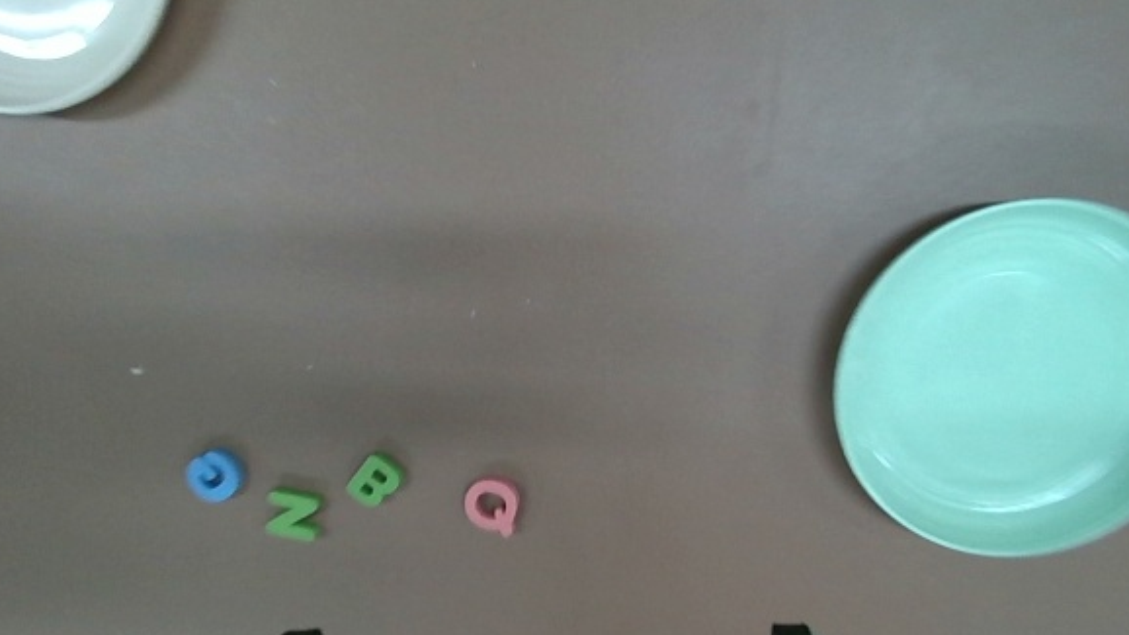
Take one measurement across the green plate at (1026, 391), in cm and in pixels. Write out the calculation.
True size ≈ 19.5 cm
Edge pixels: (1025, 202), (1025, 553)
Apparent size = 553 − 202 = 351 px
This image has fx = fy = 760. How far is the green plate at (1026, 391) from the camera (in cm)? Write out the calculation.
Depth = focal length × true size / apparent size = 760 × 19.5 / 351 = 42.2 cm
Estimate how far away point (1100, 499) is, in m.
0.42
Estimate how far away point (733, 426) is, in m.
0.45
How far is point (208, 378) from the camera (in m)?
0.46
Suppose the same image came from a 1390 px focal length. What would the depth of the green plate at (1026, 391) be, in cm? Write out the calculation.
Depth = focal length × true size / apparent size = 1390 × 19.5 / 351 = 77.2 cm
